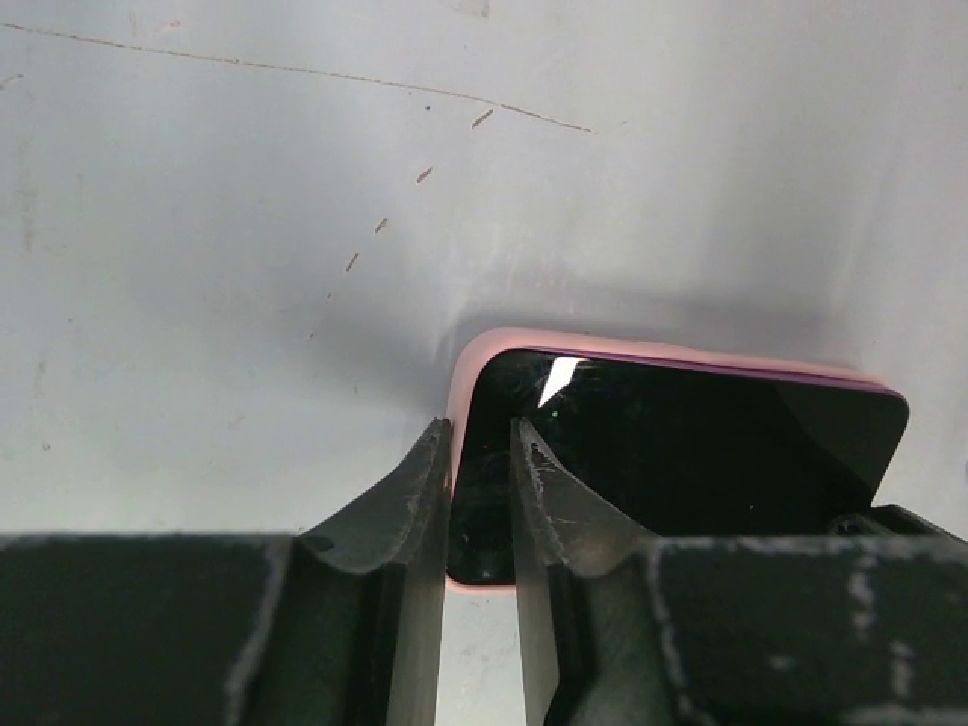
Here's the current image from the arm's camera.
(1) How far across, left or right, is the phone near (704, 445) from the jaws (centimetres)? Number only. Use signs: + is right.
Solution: +6.5
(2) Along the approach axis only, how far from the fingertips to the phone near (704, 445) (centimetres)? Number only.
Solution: 0.8
